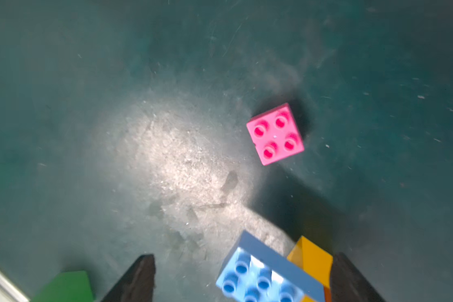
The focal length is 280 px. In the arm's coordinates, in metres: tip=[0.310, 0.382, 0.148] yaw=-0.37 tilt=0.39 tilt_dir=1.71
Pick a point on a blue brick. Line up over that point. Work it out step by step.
Blue brick: at (259, 279)
Spot straight below the gripper: (267, 161)
Error right in the picture ≈ 0.001 m
Error up in the picture ≈ -0.053 m
Picture right, in the arm's axes = (cos(yaw), sin(yaw)) = (cos(-0.37), sin(-0.37)) = (0.932, -0.362)
Picture up, in the arm's axes = (-sin(yaw), cos(yaw)) = (0.362, 0.932)
Move = error right * picture right + error up * picture up = 0.001 * (0.932, -0.362) + (-0.053) * (0.362, 0.932) = (-0.018, -0.050) m
Goal = tip + move = (0.310, 0.382) + (-0.018, -0.050) = (0.292, 0.332) m
Length of the move = sqrt((-0.018)^2 + (-0.050)^2) = 0.053 m
Lined up already (within 0.02 m)? 0.053 >= 0.02, so no
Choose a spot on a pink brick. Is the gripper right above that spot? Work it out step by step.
Pink brick: at (273, 129)
Spot straight below the gripper: (267, 161)
Error right in the picture ≈ 0.005 m
Error up in the picture ≈ 0.029 m
Picture right, in the arm's axes = (cos(yaw), sin(yaw)) = (cos(-0.37), sin(-0.37)) = (0.932, -0.362)
Picture up, in the arm's axes = (-sin(yaw), cos(yaw)) = (0.362, 0.932)
Move = error right * picture right + error up * picture up = 0.005 * (0.932, -0.362) + 0.029 * (0.362, 0.932) = (0.015, 0.025) m
Goal = tip + move = (0.310, 0.382) + (0.015, 0.025) = (0.325, 0.407) m
Length of the move = sqrt(0.015^2 + 0.025^2) = 0.029 m
Lined up (within 0.02 m)? 0.029 >= 0.02, so no
